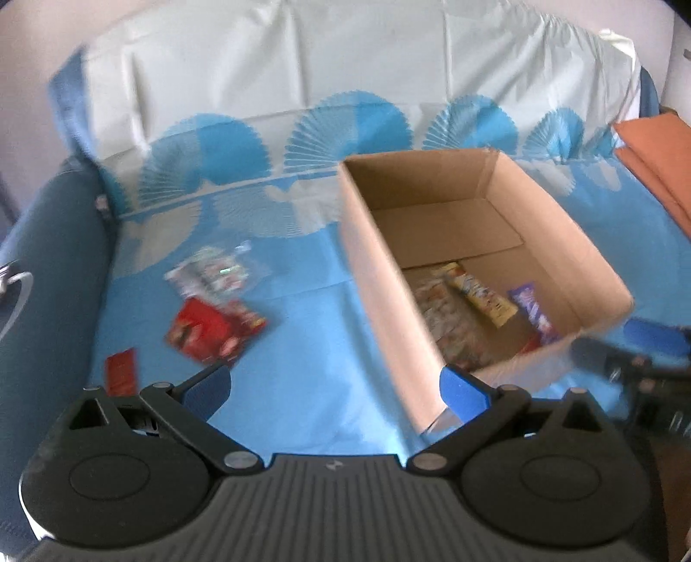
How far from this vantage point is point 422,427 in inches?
12.06

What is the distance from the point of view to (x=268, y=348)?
394 millimetres

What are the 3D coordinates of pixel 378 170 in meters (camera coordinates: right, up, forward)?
(0.061, 0.180, 0.458)

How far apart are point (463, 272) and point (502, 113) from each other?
0.518 metres

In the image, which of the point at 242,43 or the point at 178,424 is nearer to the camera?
the point at 178,424

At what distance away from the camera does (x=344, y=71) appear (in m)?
0.517

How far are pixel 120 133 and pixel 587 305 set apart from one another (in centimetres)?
84.0

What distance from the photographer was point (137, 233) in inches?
21.33

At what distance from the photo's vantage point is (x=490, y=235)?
471 millimetres

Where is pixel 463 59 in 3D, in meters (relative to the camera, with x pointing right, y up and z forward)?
(0.279, 0.513, 0.538)

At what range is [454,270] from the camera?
0.420 metres

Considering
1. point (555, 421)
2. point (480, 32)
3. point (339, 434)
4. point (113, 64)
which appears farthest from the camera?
point (480, 32)

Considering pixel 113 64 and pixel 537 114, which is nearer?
pixel 113 64

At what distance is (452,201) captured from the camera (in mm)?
529

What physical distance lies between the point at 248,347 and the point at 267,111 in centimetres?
43.2

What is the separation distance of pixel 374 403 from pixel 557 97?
888mm

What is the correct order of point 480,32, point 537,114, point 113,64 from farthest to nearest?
point 537,114 > point 480,32 > point 113,64

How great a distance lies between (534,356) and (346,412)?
20.7 centimetres

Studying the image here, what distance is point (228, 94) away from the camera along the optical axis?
48.9 cm

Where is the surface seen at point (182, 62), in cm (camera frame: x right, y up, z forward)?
(-28.3, 41.4, 42.5)

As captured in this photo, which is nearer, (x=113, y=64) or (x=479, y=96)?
(x=113, y=64)

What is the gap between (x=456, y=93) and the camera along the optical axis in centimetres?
58.6

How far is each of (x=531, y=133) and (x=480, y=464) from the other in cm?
88.4
